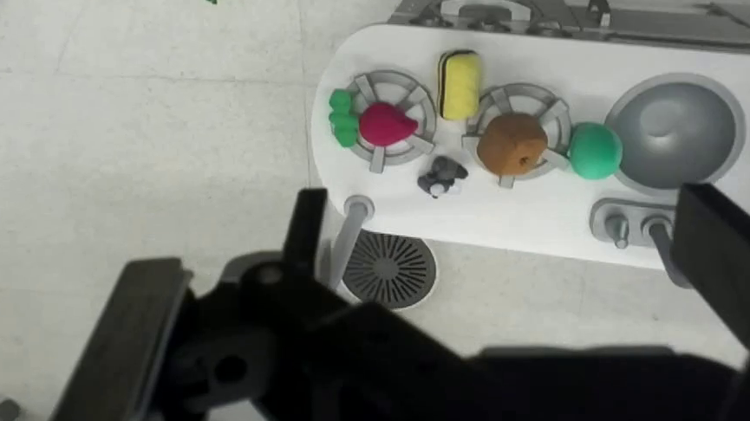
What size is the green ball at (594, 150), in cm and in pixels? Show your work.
Real size ≈ 7.3 cm
Edge pixels: (588, 179), (601, 124)
Apparent size = √((601 - 588)² + (179 - 124)²) = 57 px
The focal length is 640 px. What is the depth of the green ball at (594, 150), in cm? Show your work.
Depth = focal length · real size / apparent size = 640 · 7.3 / 57 = 82.0 cm
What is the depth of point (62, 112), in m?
1.484
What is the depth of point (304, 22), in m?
1.313
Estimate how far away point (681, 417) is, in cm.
8.3
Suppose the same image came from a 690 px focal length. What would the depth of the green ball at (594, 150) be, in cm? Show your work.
Depth = focal length · real size / apparent size = 690 · 7.3 / 57 = 88.4 cm
